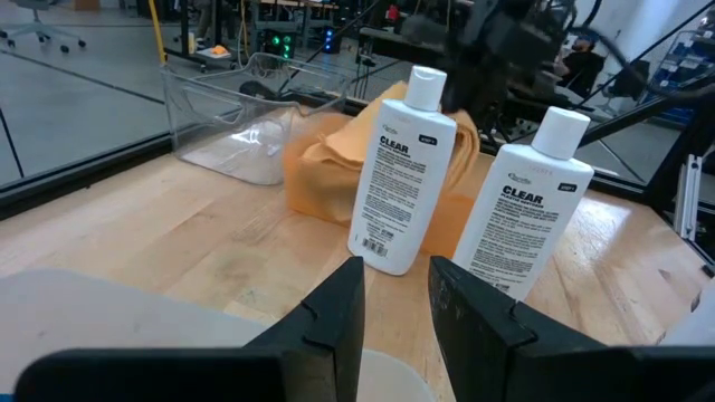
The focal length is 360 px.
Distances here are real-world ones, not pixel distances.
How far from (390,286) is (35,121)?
9.578ft

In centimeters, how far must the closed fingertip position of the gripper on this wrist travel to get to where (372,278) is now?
22.4

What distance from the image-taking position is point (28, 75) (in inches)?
114.15

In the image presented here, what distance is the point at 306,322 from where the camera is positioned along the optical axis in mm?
67

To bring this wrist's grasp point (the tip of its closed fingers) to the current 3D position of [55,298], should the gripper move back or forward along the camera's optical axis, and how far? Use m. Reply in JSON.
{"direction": "forward", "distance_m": 0.051}

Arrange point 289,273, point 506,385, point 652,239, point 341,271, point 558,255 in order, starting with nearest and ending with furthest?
point 506,385, point 341,271, point 289,273, point 558,255, point 652,239

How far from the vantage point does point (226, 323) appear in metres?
0.16

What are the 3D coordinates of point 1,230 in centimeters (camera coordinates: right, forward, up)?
(-29.0, 29.0, -2.1)

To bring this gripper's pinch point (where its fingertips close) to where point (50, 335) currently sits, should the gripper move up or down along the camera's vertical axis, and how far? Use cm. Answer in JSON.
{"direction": "down", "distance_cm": 4.1}

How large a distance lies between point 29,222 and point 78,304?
0.21m

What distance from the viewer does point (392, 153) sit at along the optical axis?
11.36 inches

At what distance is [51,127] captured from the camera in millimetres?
2227

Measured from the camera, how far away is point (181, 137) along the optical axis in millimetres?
427

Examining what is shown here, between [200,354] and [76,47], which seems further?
[76,47]

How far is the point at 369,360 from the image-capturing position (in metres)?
0.16

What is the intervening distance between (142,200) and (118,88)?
3.41 m

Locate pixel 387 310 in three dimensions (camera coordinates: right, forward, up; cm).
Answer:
(2.2, 29.8, -8.8)

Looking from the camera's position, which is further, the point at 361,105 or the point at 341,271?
the point at 361,105

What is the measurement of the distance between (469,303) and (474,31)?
350 mm

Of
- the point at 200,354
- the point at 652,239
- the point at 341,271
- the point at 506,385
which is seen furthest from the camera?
the point at 652,239

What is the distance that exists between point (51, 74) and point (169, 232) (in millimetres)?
3807

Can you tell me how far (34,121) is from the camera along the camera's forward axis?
7.436 ft

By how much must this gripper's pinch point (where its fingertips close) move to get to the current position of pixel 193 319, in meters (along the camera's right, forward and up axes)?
(-0.085, 0.052, -0.033)

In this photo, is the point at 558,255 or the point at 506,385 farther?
the point at 558,255

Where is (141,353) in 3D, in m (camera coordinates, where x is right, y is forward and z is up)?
(-0.022, 0.036, -0.015)

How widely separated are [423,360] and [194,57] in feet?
15.29

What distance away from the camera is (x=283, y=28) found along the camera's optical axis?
5.01 metres
